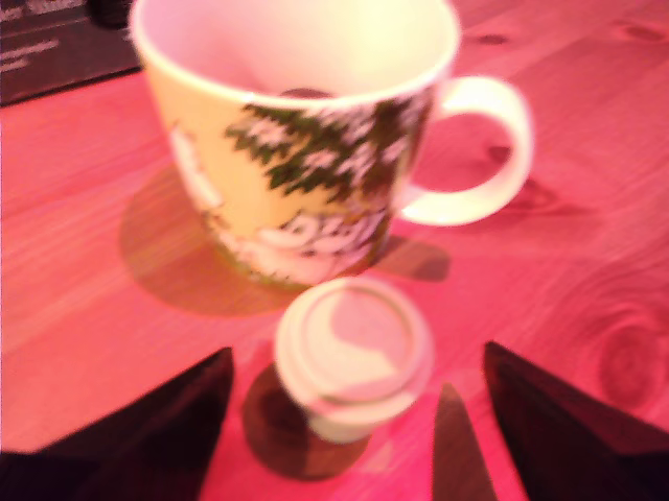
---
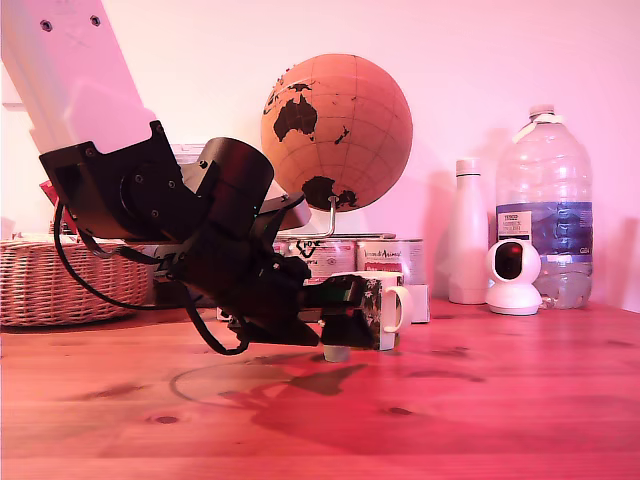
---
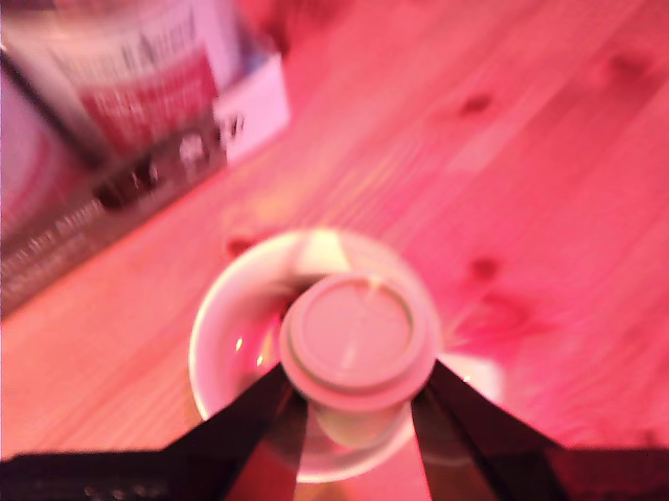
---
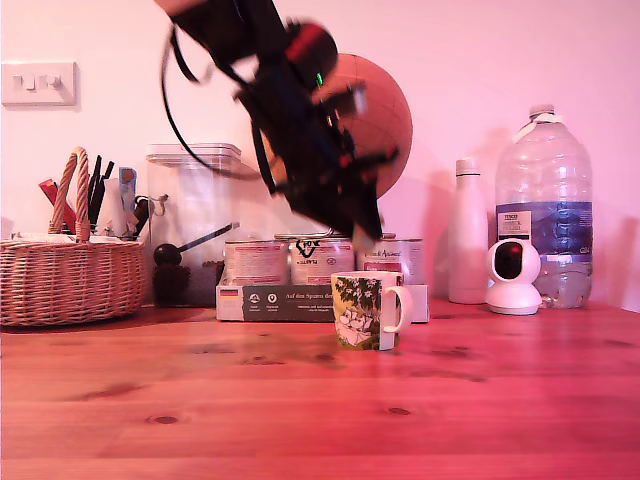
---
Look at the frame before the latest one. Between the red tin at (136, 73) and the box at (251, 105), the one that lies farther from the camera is the box.
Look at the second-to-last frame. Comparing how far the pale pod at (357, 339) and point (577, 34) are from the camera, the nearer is the pale pod at (357, 339).
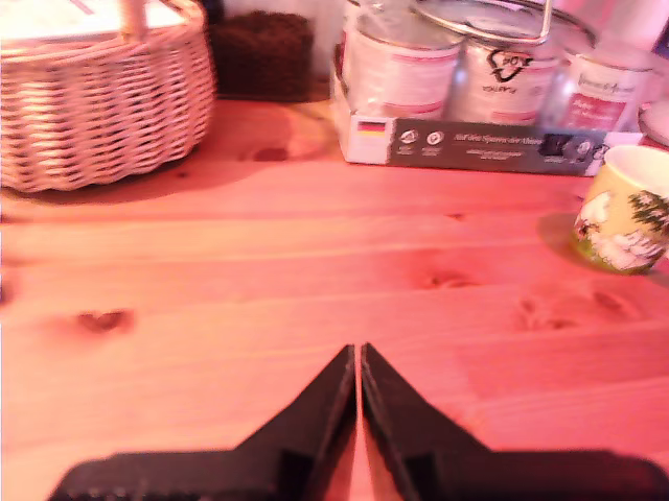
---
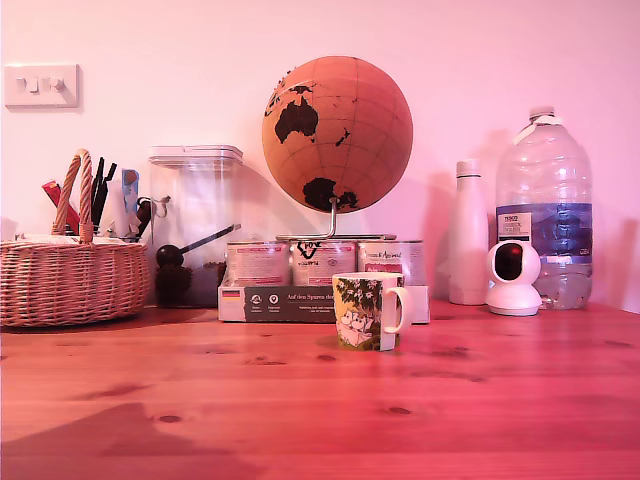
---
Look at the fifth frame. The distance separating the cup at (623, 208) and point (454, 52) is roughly 0.200 metres.
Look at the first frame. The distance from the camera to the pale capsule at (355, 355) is 0.105 metres.
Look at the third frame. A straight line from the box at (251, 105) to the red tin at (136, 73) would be 0.067 metres long.
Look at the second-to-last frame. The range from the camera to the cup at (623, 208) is 0.365 metres.
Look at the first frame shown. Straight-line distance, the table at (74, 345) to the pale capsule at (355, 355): 0.093 metres.
